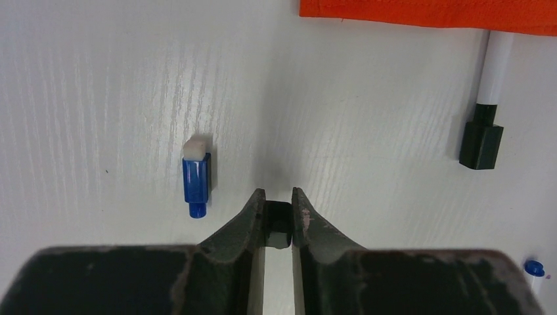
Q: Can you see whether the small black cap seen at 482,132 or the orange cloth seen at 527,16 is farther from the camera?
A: small black cap
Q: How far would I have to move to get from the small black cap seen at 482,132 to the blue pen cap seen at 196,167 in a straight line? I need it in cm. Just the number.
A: 14.2
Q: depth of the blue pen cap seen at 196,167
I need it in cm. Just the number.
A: 13.6
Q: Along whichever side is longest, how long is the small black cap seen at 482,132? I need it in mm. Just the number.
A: 32
